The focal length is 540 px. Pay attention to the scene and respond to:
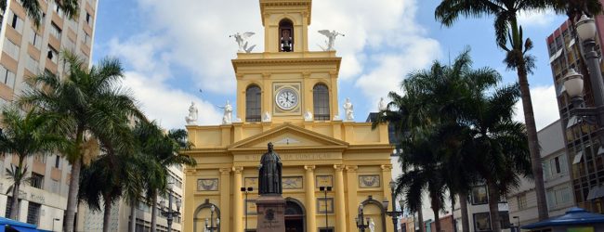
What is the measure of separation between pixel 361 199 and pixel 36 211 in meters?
22.8

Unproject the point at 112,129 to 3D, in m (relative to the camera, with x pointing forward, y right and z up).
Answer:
(21.61, -7.61, -0.54)

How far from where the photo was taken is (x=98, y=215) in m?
48.6

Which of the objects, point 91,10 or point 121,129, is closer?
point 121,129

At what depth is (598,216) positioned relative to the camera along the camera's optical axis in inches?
404

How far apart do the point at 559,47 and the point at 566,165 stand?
8537 millimetres

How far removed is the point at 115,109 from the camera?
2280 centimetres

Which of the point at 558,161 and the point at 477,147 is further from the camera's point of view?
the point at 558,161

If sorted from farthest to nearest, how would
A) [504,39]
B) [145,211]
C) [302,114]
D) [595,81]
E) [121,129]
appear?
[145,211] → [302,114] → [121,129] → [504,39] → [595,81]

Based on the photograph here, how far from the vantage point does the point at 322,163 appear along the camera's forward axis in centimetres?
4047

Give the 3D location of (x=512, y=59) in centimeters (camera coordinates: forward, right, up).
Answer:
(1755, 688, 184)

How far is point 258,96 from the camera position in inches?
1740

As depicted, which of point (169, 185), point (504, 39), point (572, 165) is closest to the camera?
point (504, 39)

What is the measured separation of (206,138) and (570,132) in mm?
26823

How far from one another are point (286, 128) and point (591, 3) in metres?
28.6

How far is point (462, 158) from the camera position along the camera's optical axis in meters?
22.5

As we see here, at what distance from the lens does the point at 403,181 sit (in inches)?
1206

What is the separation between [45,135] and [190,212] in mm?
19523

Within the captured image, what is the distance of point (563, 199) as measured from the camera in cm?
3866

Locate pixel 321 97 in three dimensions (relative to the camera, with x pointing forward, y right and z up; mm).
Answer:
(44250, 1646, 1493)

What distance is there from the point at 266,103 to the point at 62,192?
16.8 meters

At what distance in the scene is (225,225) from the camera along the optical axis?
39750 mm

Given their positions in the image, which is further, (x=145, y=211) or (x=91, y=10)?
(x=145, y=211)
